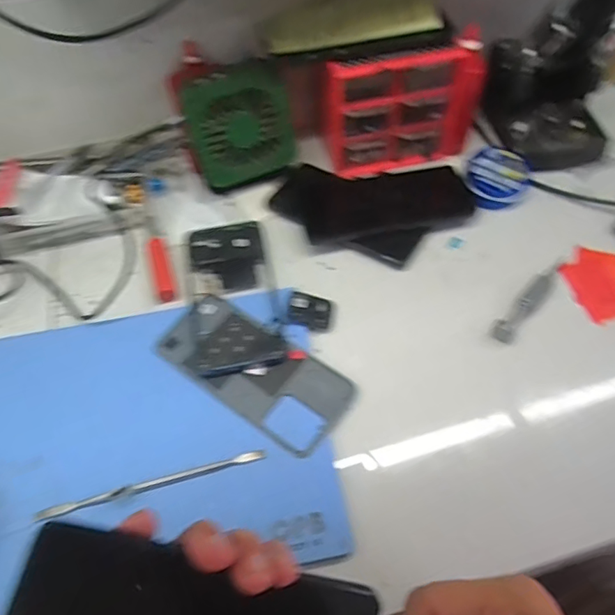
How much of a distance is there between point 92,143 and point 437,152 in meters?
0.362

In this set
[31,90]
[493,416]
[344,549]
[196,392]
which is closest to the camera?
[344,549]

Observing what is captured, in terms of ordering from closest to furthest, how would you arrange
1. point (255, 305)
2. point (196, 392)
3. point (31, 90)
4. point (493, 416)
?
point (196, 392) < point (255, 305) < point (31, 90) < point (493, 416)

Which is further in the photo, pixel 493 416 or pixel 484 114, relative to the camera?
pixel 493 416

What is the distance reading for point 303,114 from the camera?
0.564 m

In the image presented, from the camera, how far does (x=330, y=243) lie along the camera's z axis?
494mm

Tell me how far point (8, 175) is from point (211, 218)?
19.6 centimetres

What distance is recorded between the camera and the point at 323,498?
358mm

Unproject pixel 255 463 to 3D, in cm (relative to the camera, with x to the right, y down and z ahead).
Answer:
(-3.7, 11.2, 37.2)

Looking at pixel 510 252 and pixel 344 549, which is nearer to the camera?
pixel 344 549

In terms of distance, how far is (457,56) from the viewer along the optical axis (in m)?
0.469

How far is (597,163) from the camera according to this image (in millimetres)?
547

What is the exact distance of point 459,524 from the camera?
0.724 metres

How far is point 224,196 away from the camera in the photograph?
538mm

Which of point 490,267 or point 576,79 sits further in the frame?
point 576,79

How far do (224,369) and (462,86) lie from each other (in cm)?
34.8

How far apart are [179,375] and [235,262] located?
12.1cm

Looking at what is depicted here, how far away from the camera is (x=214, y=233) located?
0.504 metres

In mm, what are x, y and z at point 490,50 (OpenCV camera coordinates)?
(187, -262, 527)

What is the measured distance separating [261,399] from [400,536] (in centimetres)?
46.6

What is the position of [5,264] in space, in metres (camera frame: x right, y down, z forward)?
(-0.281, -0.040, 0.481)

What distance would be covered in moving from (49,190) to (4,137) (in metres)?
0.065

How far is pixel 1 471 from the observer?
377 mm
